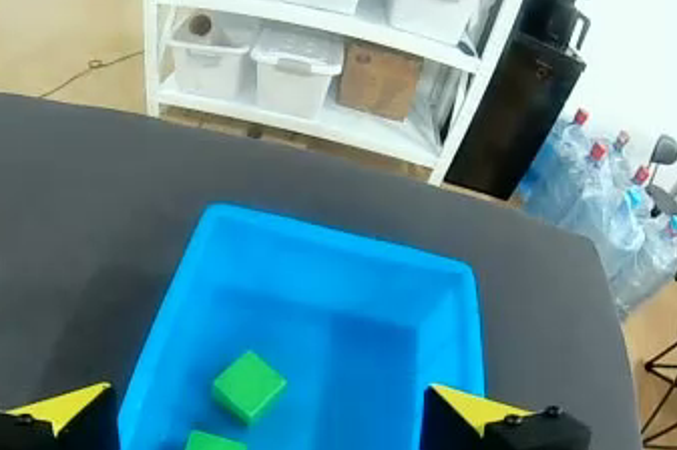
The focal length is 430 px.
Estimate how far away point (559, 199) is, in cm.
126.1
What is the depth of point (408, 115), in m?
1.550
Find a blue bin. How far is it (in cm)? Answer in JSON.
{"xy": [362, 318], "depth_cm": 28.9}
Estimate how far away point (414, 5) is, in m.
1.065
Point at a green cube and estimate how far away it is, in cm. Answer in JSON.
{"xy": [246, 388], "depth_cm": 22.8}
